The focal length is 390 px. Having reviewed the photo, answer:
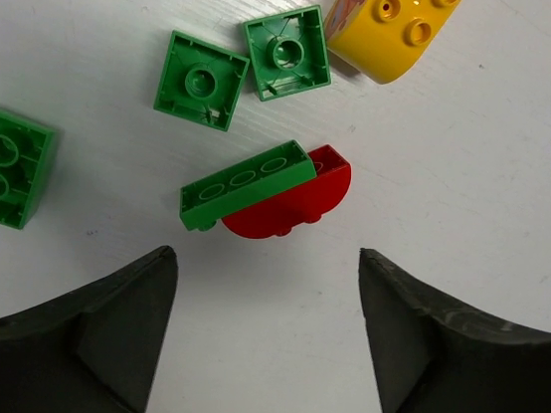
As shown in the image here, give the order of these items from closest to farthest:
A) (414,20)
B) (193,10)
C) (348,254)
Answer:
(414,20) → (193,10) → (348,254)

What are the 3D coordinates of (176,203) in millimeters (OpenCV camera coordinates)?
(-51, -1, 202)

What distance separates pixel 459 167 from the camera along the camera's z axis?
8.89 inches

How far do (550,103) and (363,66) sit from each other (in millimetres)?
133

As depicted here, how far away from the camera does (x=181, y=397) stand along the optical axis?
262 millimetres

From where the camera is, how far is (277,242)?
0.735 ft

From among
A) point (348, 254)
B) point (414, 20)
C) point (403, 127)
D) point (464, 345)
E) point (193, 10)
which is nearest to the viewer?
point (464, 345)

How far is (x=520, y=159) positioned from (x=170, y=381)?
260 mm

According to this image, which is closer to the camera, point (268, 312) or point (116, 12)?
point (116, 12)

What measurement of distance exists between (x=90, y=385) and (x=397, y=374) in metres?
0.073

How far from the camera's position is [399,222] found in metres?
0.234

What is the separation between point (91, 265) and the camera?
0.682 ft

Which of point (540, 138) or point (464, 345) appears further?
point (540, 138)

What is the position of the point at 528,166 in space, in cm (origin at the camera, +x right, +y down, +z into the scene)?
(15.5, -2.4, 23.5)

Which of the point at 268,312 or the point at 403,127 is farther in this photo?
the point at 268,312

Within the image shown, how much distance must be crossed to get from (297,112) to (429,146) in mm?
79

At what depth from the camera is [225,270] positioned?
0.225m

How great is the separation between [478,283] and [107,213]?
24.3 centimetres

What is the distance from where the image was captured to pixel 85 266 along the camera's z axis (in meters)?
0.207

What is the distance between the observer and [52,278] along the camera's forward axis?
0.207 m

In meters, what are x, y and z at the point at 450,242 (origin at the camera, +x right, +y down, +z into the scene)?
(0.112, 0.023, 0.248)

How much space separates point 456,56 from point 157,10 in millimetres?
145

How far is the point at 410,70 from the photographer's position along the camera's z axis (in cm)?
19.6
